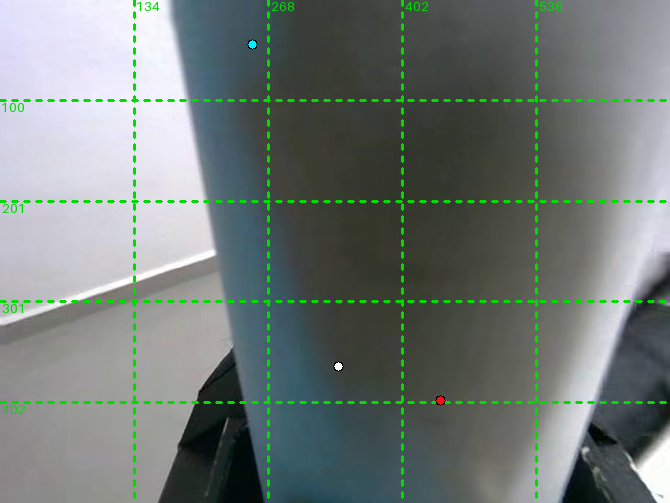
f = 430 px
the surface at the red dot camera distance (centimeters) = 5.4
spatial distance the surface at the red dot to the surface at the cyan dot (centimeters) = 6.8
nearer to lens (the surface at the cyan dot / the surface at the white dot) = surface at the white dot
